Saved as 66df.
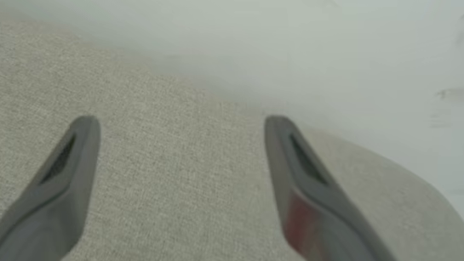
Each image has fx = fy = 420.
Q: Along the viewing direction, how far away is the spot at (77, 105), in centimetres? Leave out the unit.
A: 31.1
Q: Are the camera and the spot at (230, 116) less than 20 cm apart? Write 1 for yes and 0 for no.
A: 0
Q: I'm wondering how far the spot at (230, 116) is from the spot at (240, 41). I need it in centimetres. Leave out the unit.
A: 18.8
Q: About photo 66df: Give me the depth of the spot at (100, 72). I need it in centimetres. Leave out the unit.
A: 35.7
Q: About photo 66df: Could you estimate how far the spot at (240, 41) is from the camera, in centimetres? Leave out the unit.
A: 54.5
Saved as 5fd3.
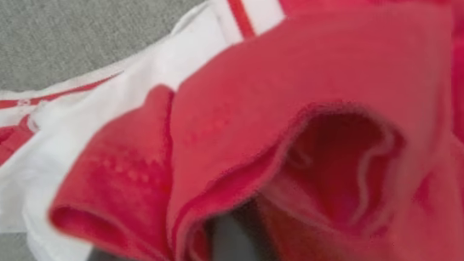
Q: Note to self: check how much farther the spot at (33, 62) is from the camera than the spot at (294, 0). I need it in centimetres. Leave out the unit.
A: 2.1
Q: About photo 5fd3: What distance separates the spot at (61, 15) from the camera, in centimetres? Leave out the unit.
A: 14.8
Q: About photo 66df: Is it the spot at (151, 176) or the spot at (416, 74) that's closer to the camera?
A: spot at (151, 176)
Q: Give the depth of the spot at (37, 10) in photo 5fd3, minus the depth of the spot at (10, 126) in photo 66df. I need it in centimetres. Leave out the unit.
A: -12.0
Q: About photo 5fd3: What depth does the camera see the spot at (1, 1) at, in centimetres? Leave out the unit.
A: 15.2
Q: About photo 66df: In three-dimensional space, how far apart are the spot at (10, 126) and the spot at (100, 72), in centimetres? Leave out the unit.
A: 10.7
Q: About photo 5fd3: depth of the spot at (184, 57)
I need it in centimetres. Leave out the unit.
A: 13.9
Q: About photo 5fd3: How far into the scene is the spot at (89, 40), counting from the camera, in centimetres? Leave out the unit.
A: 14.6
